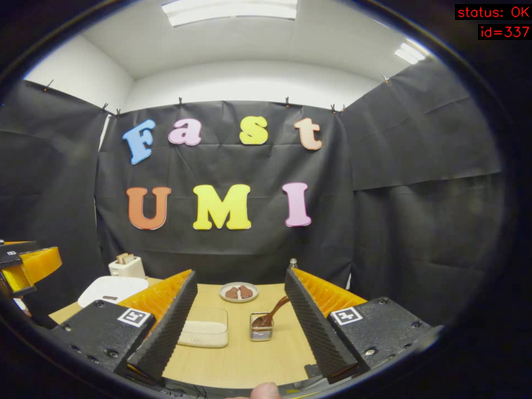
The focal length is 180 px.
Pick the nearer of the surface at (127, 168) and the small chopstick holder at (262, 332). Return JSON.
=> {"answer": "small chopstick holder at (262, 332)"}
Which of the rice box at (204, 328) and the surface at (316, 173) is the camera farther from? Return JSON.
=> {"answer": "surface at (316, 173)"}
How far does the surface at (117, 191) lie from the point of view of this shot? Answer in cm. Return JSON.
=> {"answer_cm": 83.6}
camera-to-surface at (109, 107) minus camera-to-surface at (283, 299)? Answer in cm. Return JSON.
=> {"answer_cm": 34.1}
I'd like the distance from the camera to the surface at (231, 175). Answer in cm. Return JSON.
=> {"answer_cm": 110.4}
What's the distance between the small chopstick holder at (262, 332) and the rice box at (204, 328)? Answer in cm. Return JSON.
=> {"answer_cm": 21.9}
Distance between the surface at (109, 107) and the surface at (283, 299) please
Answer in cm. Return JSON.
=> {"answer_cm": 174.0}
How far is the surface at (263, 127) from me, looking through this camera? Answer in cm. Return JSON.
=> {"answer_cm": 121.0}
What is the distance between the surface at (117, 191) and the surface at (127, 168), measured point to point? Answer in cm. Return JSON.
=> {"answer_cm": 17.9}
